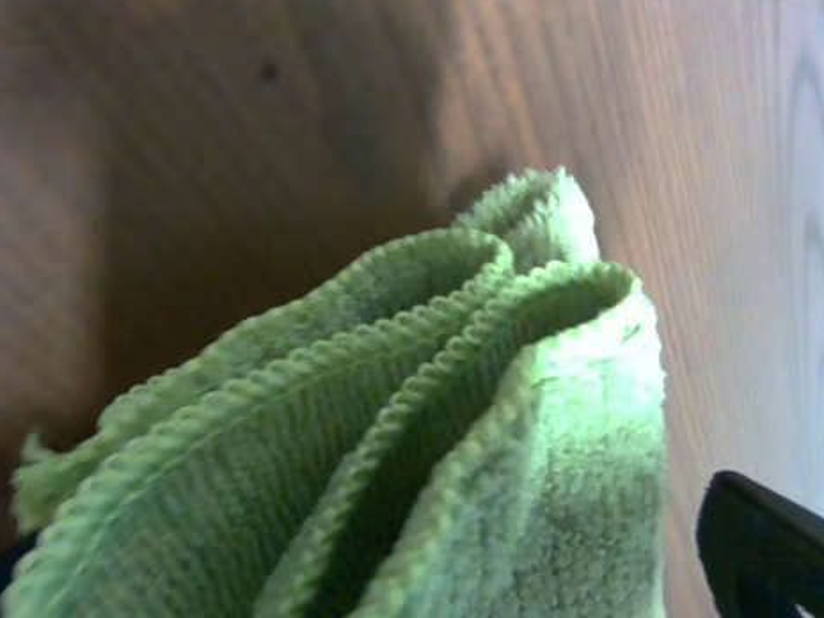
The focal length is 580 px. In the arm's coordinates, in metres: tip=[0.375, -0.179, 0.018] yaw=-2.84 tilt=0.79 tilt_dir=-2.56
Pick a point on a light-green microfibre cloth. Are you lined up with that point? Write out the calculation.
Light-green microfibre cloth: at (313, 459)
Going straight down, the gripper lands at: (309, 435)
Gap right in the image ~ -0.017 m
Gap up in the image ~ 0.014 m (measured parallel to the ground, though from here the point appears below the landing spot)
Image right, in the arm's axes = (cos(yaw), sin(yaw)) = (cos(-2.84), sin(-2.84)) = (-0.955, -0.297)
Image up, in the arm's axes = (-sin(yaw), cos(yaw)) = (0.297, -0.955)
Move = gap right * image right + gap up * image up = -0.017 * (-0.955, -0.297) + 0.014 * (0.297, -0.955) = (0.020, -0.008) m
Target = tip + move = (0.375, -0.179) + (0.020, -0.008) = (0.395, -0.187) m
Distance to move = sqrt(0.020**2 + (-0.008)**2) = 0.022 m
Lined up (within 0.02 m)? 0.022 >= 0.02, so no
